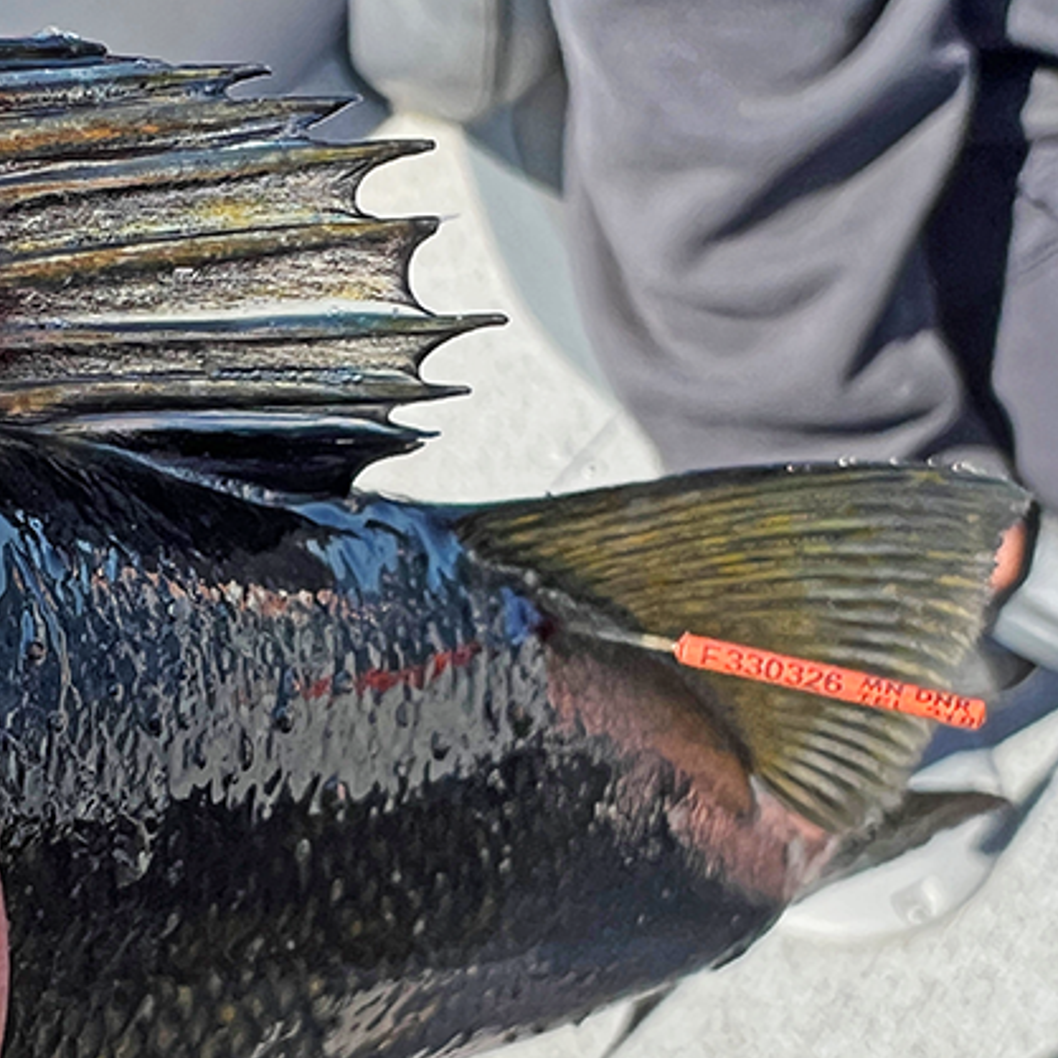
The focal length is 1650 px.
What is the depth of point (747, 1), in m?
0.172
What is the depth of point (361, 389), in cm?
14.4
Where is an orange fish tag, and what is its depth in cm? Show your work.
Position in the image: (828, 681)
Opposite edges: (673, 645), (985, 716)
Size in the image = √((985 − 673)² + (716 − 645)²) = 320 px
Actual size ≈ 3.2 cm
Distance from the camera = focal length × actual size / size in the image = 1650 × 3.2 / 320 = 16.5 cm
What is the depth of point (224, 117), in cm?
12.8
